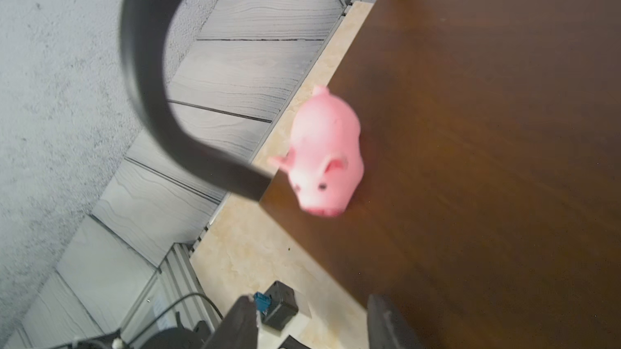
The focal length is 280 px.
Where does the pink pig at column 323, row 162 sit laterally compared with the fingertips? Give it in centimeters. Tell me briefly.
Maybe 0.2 centimetres to the left.
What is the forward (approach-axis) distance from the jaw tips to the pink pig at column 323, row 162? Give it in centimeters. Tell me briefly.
2.5 centimetres in the pointing direction.
